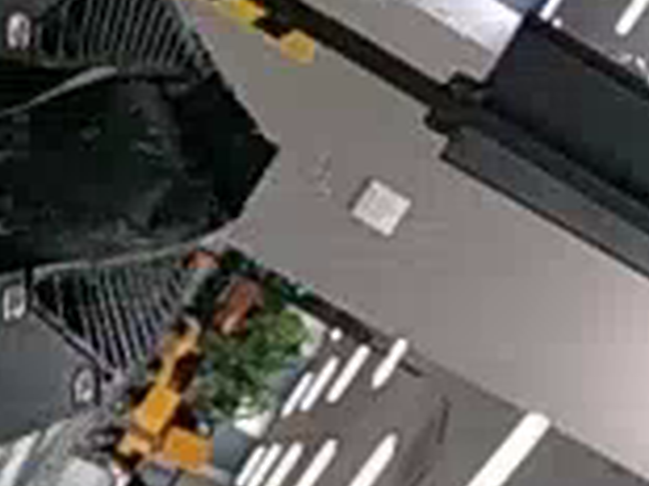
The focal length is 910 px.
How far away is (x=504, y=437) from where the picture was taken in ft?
16.242

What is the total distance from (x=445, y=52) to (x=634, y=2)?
19.535ft

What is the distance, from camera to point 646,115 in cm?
157.4

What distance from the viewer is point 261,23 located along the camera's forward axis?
226.4cm

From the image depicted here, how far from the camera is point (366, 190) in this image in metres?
2.392

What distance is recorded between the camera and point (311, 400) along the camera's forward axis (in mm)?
10371

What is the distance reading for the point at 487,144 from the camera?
61.20 inches

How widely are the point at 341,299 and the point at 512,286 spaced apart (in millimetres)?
470

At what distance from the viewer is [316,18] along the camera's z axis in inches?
60.65

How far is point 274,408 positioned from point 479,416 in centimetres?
549.2

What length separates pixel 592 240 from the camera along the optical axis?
67.07 inches

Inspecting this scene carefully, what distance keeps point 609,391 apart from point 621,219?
1.065 meters

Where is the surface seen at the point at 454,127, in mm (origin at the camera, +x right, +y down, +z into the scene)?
(226, -199, 1545)

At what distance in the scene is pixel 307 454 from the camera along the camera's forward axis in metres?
9.486

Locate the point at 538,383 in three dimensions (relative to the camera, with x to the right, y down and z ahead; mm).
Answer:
(600, 392, 2511)

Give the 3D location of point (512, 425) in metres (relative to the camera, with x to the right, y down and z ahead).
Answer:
(1.038, 0.992, 4.941)
